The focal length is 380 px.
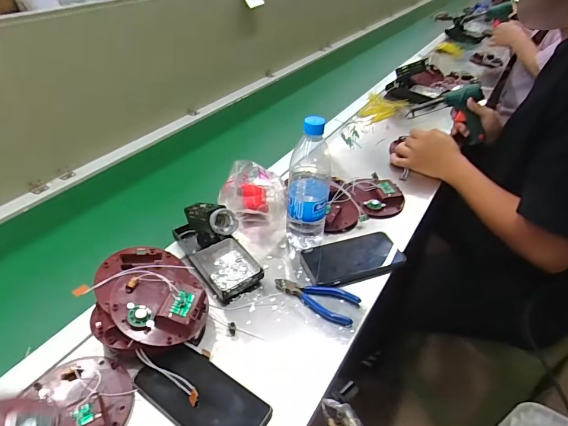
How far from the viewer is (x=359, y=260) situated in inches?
23.74

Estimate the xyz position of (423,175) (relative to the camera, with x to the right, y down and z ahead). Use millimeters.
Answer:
(303, -81, 821)

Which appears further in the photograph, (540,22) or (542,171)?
(540,22)

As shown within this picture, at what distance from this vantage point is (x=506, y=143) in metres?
0.724

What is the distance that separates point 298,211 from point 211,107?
2.061 ft

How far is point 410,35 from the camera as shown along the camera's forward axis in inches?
67.03

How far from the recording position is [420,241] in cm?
102.5

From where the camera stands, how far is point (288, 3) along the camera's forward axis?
153.4cm

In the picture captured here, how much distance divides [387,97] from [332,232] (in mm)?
655

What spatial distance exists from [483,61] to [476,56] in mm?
52

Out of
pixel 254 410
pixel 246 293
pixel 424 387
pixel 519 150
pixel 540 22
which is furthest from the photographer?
pixel 540 22

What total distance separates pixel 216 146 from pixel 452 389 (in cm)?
92.4

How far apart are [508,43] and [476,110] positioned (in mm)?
719

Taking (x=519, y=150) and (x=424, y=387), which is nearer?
(x=519, y=150)

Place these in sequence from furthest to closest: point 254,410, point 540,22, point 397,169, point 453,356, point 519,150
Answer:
point 540,22 > point 453,356 > point 397,169 > point 519,150 > point 254,410

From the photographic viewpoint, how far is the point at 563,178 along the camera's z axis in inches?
22.75

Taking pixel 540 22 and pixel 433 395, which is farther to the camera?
pixel 540 22

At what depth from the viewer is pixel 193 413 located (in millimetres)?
425

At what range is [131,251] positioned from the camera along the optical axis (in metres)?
0.542

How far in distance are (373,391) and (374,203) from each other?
2.283ft

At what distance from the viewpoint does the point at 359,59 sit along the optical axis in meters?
1.502

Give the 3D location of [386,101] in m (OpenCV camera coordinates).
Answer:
(0.309, -0.334, 1.134)

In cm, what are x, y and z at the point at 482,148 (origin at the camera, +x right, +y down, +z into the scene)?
(48.9, -16.0, 93.0)
